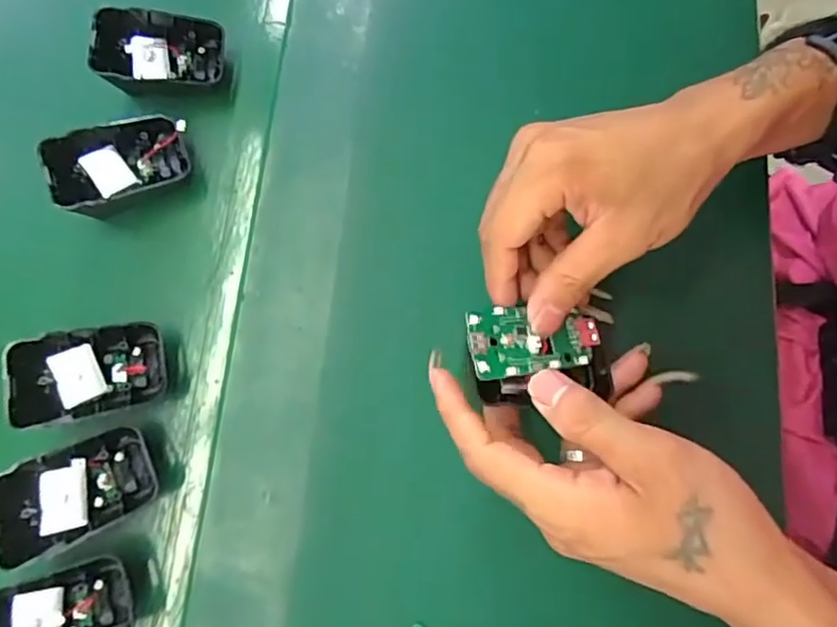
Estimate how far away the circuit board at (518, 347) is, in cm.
28.2
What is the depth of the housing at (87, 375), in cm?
31.3
